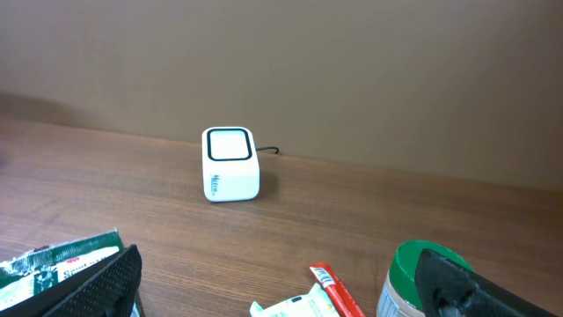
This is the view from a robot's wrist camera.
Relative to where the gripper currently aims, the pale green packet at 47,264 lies 25 centimetres to the left and 16 centimetres down.
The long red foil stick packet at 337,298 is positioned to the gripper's right.
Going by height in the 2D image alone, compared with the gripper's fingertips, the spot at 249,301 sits lower.
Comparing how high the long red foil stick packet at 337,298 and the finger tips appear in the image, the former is lower.
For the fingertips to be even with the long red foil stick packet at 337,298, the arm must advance 13 centimetres.
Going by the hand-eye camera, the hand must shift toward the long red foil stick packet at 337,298 down.
